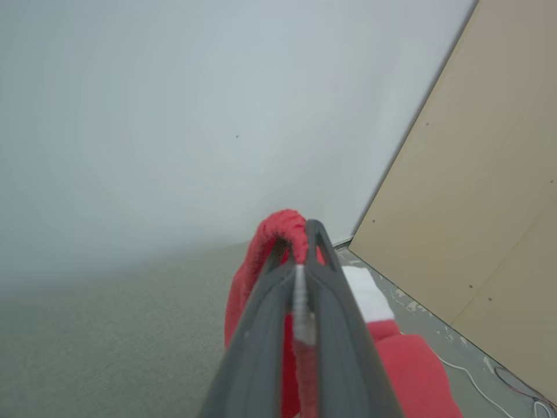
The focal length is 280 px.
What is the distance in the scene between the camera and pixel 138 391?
30.5 centimetres

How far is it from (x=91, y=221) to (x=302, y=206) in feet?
1.895

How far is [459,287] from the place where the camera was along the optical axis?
3.026 feet

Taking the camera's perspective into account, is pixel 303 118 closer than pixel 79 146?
No

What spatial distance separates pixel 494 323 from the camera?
2.778ft

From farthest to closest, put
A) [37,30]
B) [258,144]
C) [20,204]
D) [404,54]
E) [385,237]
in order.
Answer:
[385,237] > [404,54] > [258,144] > [20,204] > [37,30]

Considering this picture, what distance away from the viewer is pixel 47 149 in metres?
0.418

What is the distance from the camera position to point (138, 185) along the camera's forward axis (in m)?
0.536

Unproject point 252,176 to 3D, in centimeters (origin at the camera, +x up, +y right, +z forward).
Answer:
(8.2, -6.5, 71.3)

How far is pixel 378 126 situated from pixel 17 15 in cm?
92.1

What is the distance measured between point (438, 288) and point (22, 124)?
1181mm

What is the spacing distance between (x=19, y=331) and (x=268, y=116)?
0.562 m

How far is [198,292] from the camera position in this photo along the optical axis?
46.8 cm

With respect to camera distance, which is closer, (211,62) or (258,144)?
(211,62)

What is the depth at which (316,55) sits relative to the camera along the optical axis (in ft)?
2.130

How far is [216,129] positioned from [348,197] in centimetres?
65.0

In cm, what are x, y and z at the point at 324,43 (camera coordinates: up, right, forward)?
(37.9, 10.6, 64.4)

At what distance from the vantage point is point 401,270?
42.82 inches

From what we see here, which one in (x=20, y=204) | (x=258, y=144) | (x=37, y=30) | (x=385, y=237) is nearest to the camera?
(x=37, y=30)

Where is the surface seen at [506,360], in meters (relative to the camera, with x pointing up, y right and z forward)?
(-0.502, 0.755, 0.831)

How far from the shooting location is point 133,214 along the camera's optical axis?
556mm

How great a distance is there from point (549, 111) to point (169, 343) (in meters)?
1.023

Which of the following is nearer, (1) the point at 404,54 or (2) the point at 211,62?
(2) the point at 211,62
